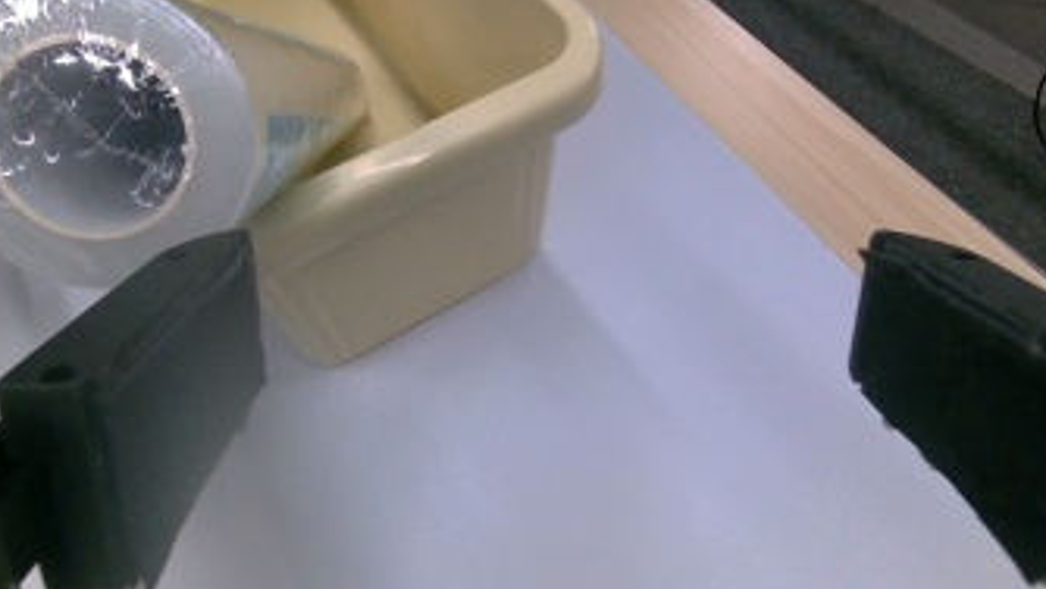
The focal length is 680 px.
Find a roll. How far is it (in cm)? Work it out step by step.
Pixel: (129, 114)
Edges: (83, 282), (177, 0)
Span in the image = sqrt((177 - 83)^2 + (282 - 0)^2) = 297 px
Actual span: about 5.8 cm
Distance = focal length * actual span / span in the image = 680 * 5.8 / 297 = 13.3 cm
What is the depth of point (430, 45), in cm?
39.2
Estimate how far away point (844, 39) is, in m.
1.431
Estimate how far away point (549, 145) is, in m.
0.281
